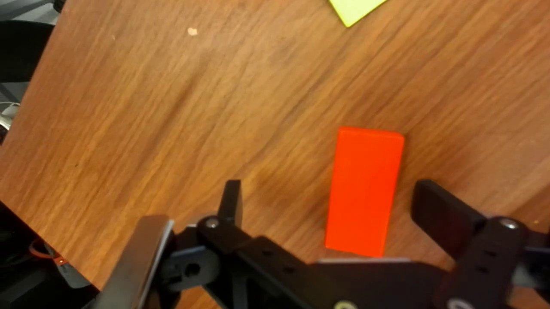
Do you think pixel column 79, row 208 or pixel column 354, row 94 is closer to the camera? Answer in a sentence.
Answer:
Pixel column 354, row 94 is nearer the lens.
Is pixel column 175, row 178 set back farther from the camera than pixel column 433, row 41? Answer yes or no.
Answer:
yes
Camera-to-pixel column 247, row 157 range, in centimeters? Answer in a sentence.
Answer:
I'd estimate 18.0 cm.
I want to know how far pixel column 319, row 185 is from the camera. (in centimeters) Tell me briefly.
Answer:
Around 17.4 cm.
